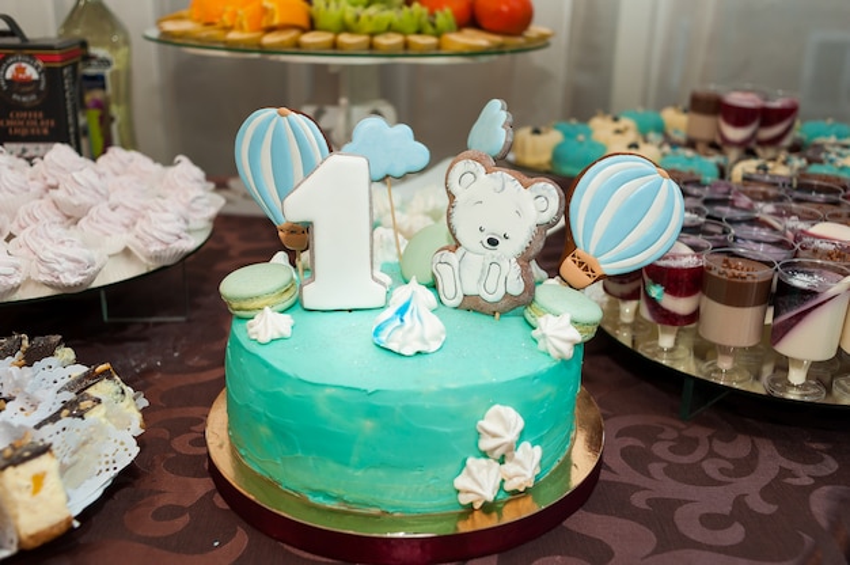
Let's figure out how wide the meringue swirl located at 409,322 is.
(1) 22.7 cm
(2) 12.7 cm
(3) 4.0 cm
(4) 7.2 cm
3
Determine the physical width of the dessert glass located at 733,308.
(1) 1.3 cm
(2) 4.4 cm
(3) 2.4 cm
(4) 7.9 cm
2
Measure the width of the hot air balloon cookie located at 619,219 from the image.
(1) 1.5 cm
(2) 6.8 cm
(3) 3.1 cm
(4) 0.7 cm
2
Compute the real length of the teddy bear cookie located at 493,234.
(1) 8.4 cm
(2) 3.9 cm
1
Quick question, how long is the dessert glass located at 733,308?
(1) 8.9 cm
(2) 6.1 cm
1
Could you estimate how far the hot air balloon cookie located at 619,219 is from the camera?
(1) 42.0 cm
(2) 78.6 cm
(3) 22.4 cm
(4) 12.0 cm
2
